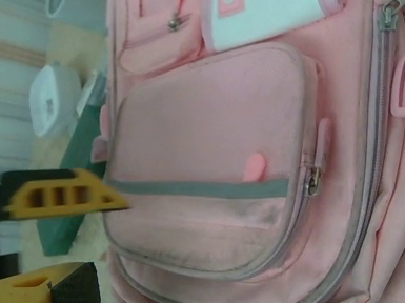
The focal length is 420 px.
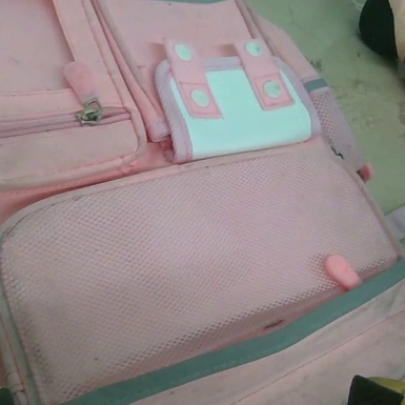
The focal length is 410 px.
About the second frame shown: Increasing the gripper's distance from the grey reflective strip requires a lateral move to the right.
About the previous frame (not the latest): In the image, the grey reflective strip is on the right.
